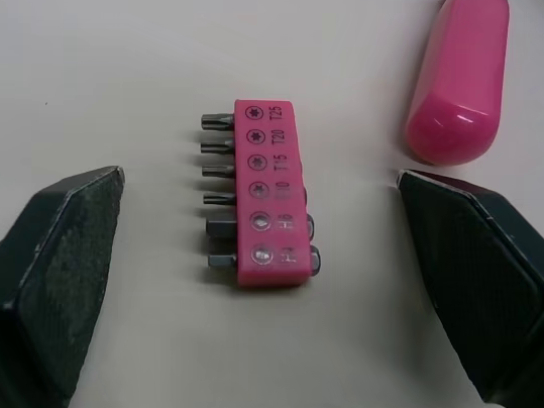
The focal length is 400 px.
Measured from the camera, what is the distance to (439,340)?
3.44 inches

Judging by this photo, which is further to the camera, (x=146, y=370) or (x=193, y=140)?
(x=193, y=140)

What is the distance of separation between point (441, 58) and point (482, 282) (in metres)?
0.065

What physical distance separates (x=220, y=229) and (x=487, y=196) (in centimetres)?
5.2

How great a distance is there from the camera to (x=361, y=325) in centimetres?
8.7

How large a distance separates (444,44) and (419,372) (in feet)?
0.275

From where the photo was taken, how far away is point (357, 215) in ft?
0.328

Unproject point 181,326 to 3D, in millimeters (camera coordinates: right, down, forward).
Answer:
(-19, 26, 84)

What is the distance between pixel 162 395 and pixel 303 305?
0.034 meters

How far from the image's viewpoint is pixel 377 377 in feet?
0.271

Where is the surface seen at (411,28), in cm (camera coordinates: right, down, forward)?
(4.7, -5.9, 13.3)

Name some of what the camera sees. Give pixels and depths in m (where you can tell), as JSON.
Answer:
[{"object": "bench", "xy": [76, 51]}, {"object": "pink bit holder", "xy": [274, 201], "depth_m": 0.087}]

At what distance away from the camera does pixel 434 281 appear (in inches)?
3.37

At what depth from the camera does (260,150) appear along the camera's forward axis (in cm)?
9.2

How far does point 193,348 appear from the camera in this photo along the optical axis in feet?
0.270

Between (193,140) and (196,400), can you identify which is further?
(193,140)

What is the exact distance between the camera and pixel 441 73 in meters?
0.101
